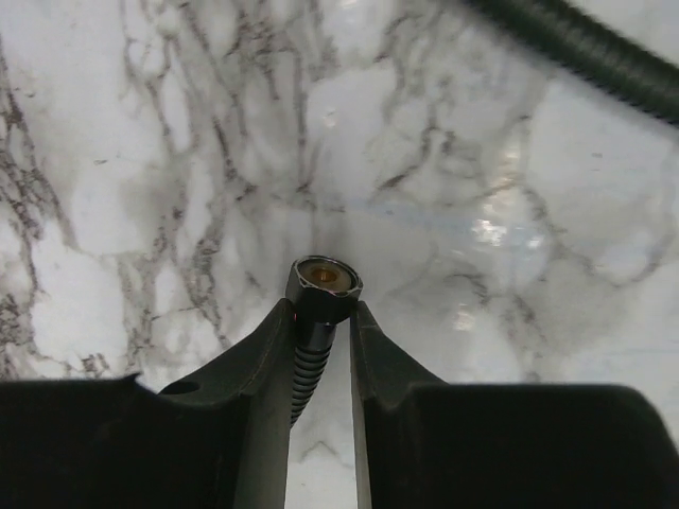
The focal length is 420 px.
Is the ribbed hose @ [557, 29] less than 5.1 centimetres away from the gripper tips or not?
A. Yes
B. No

B

